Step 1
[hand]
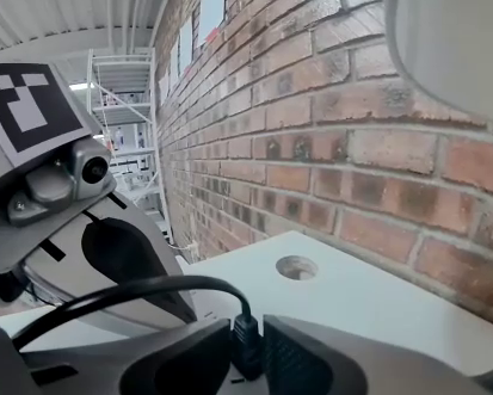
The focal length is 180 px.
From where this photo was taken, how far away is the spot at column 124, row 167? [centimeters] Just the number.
299.9
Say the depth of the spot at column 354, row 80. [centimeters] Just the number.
21.2
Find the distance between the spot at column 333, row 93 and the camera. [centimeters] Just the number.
24.3
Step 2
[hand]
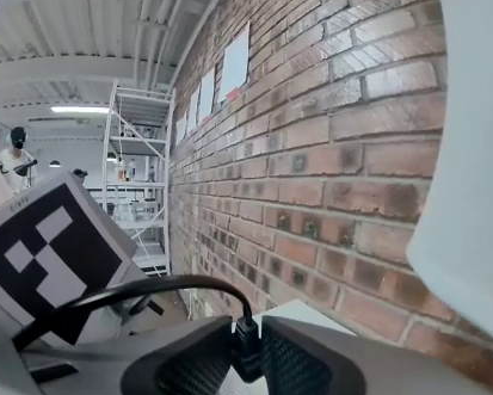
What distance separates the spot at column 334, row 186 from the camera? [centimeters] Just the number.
29.3
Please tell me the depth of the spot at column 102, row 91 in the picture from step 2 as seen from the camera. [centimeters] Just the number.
259.7
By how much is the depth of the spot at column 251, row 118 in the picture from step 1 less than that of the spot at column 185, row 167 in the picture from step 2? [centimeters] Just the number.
75.7
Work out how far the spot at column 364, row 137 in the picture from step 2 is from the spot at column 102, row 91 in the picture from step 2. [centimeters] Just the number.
413.0
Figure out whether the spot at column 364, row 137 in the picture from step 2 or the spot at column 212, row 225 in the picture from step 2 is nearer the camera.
spot at column 364, row 137 in the picture from step 2
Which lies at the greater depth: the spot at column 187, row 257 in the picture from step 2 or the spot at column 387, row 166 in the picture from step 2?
spot at column 187, row 257 in the picture from step 2
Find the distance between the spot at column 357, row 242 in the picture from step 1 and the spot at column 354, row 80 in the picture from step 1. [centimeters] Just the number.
23.6
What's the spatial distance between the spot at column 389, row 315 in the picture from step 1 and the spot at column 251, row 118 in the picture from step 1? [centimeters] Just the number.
44.4
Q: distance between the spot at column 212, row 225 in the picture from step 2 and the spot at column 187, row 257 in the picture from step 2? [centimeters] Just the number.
48.7
